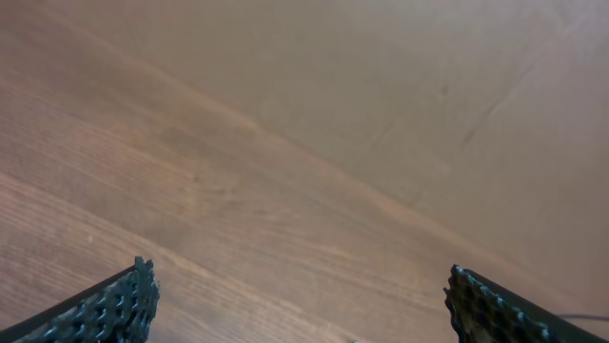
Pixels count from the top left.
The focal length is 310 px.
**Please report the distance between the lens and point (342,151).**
0.639 metres.

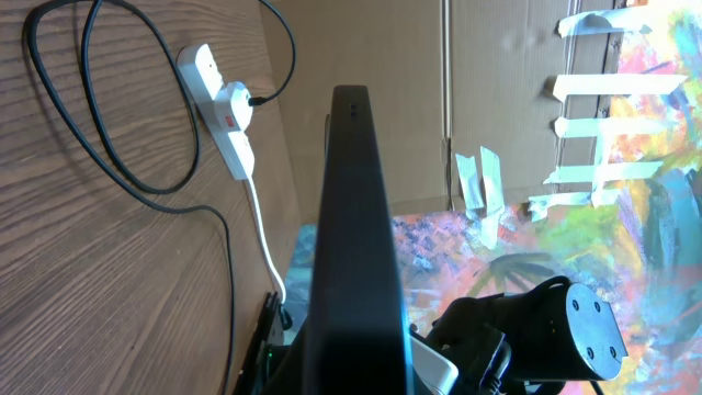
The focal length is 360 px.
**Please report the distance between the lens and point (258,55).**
0.791 metres.

